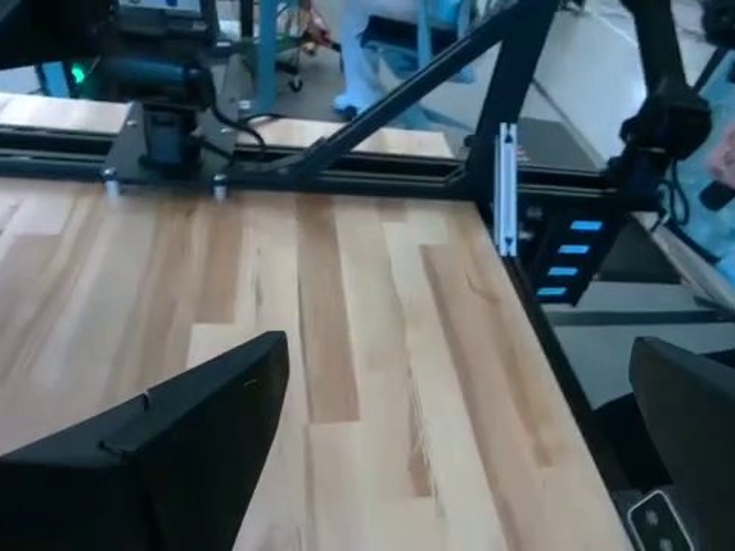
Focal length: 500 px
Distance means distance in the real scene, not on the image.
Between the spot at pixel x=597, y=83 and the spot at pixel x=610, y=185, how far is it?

2.620 m

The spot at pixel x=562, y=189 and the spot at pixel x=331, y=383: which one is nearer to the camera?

the spot at pixel x=331, y=383

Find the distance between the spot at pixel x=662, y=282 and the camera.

1.901 m

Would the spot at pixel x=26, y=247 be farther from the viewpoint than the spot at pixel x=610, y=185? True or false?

false

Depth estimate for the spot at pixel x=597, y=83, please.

2.845 m

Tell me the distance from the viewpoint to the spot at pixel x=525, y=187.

0.648 m

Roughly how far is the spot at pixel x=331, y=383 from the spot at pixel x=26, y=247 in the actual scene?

0.308 m

